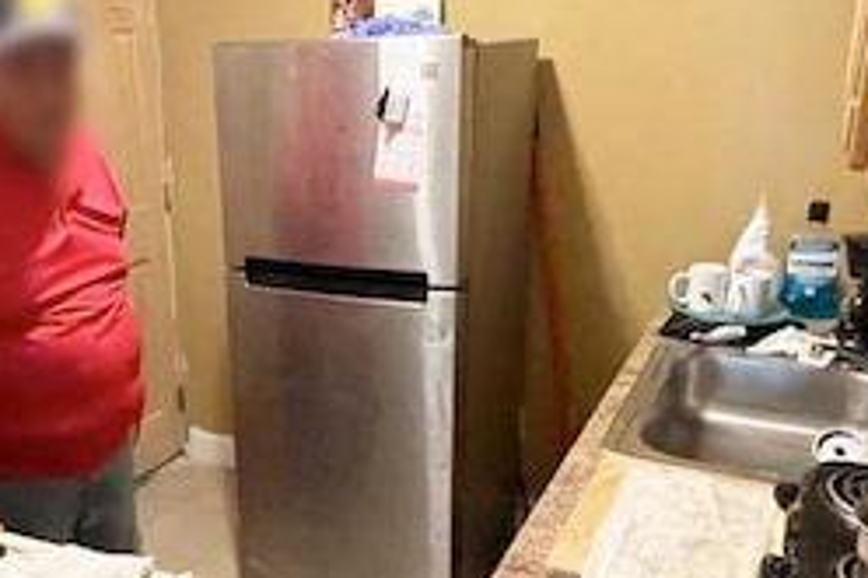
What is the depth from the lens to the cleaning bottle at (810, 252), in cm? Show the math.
Edges: (812, 199), (812, 321)
Physical size across the view ~ 24.9 cm
Apparent size = 321 - 199 = 122 px
Focal length ~ 910 px
Depth = focal length * physical size / apparent size = 910 * 24.9 / 122 = 185.7 cm
